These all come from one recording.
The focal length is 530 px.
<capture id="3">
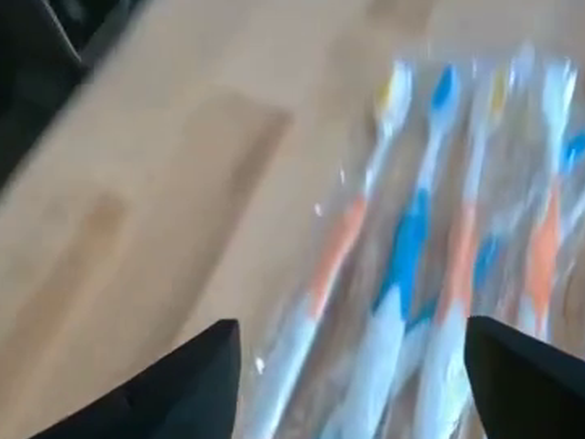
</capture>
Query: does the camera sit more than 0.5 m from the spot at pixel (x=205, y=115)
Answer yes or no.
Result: no
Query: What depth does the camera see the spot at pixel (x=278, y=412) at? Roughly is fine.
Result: 0.17 m
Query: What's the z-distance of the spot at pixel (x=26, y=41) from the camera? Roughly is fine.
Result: 0.22 m
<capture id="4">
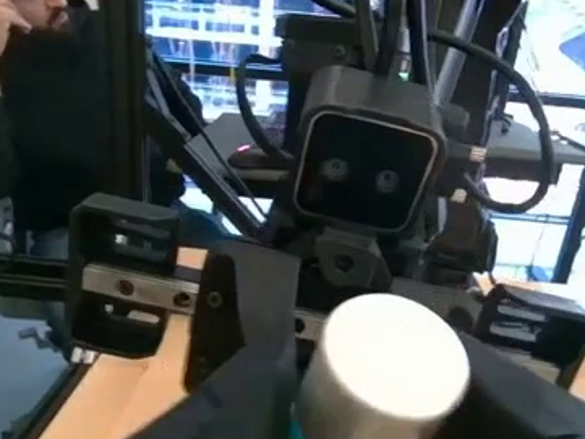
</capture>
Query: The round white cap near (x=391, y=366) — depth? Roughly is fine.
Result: 0.08 m
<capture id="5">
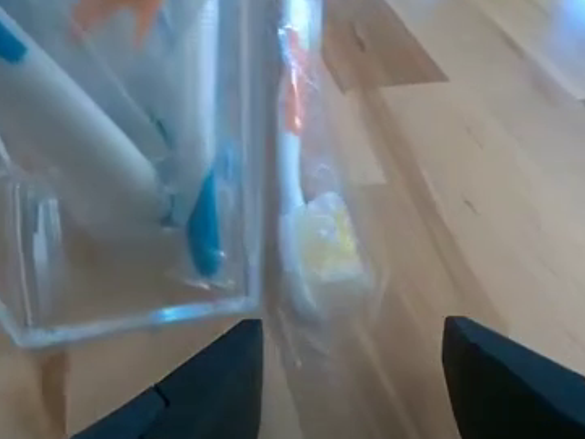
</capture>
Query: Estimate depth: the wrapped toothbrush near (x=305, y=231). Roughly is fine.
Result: 0.14 m
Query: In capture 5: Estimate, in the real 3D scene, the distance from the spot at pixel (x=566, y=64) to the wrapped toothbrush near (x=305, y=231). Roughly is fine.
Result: 0.15 m
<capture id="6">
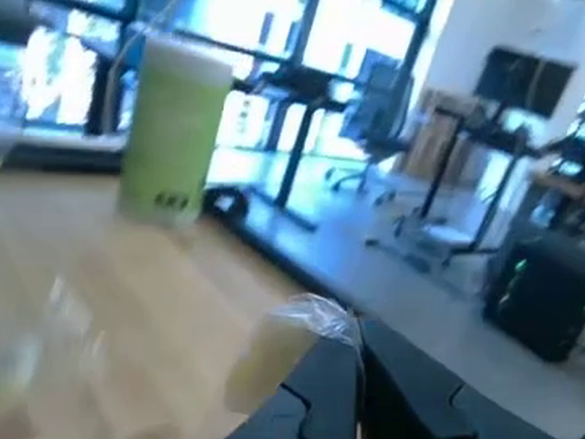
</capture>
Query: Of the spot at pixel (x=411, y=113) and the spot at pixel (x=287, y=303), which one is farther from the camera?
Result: the spot at pixel (x=411, y=113)
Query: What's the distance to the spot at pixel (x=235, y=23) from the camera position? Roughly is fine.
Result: 4.08 m
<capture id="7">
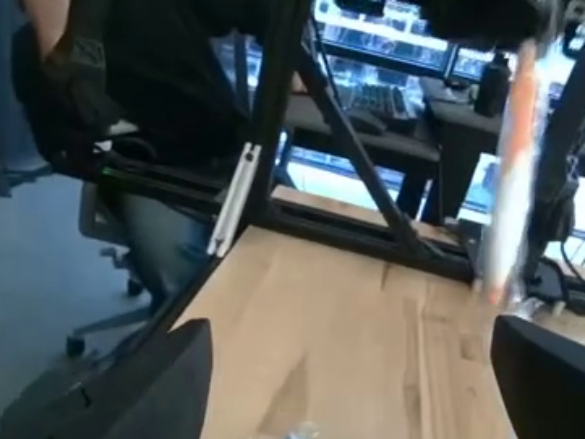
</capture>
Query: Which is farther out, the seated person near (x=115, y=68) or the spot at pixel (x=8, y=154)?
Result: the spot at pixel (x=8, y=154)
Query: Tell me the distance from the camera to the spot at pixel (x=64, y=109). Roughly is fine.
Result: 0.70 m
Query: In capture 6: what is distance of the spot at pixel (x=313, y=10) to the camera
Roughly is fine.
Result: 4.37 m
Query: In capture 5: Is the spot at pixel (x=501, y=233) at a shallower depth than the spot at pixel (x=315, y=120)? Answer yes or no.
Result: yes
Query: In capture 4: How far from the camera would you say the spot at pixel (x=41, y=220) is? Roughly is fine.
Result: 1.10 m
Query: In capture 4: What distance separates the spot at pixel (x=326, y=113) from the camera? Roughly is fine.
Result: 0.18 m
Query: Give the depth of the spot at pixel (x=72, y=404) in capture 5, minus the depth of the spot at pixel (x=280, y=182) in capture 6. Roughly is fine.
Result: -3.82 m
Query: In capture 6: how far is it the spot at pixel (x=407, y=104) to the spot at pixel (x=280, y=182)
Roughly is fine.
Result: 1.70 m
